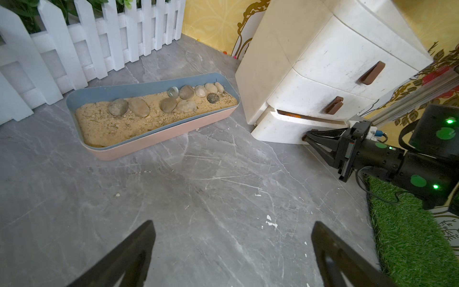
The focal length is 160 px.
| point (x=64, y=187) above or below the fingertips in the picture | above |
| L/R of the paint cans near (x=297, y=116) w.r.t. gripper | right |
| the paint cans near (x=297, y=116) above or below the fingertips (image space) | above |
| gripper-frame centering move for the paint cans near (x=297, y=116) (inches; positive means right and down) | 5.8, 1.1 |
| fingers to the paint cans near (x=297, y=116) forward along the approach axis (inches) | 10.7 |
